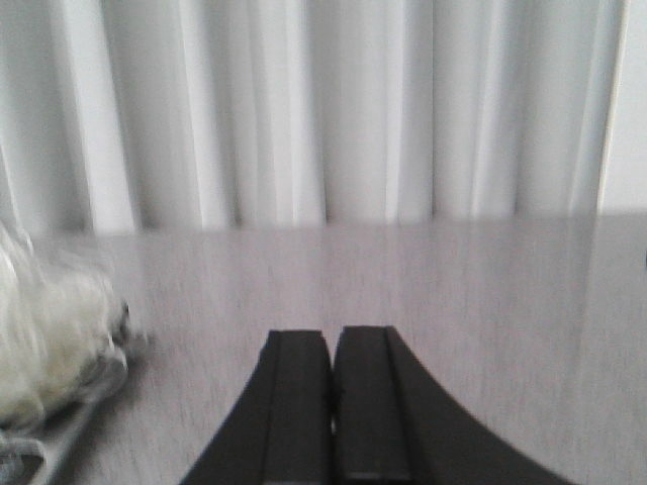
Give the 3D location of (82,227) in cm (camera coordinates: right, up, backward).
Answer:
(-35.6, 0.5, -75.1)

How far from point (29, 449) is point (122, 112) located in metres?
0.506

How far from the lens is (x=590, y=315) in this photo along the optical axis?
16.84 inches

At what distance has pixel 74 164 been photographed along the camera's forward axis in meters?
0.730

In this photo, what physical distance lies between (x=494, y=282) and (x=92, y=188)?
55.4 centimetres

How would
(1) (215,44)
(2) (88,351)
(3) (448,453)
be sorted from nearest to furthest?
1. (3) (448,453)
2. (2) (88,351)
3. (1) (215,44)

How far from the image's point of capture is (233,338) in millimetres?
411

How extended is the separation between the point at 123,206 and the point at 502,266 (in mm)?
511

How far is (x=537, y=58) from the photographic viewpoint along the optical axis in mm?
694

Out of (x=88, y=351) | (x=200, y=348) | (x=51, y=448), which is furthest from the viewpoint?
(x=200, y=348)

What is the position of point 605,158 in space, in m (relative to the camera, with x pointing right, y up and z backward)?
(0.405, 0.104, -0.715)

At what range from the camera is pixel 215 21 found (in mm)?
656

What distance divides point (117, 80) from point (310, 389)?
67.3 cm

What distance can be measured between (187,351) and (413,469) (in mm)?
352

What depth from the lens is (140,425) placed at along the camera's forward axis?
313 millimetres

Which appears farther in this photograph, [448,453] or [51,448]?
[51,448]

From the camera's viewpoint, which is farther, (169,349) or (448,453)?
(169,349)

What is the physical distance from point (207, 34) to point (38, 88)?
0.246 meters

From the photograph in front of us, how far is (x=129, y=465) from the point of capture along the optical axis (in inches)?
11.10

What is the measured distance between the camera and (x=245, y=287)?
0.513m

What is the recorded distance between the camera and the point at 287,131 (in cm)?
70.3

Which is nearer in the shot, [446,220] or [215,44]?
[215,44]

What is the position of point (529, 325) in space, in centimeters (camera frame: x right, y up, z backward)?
(17.3, -7.9, -41.4)
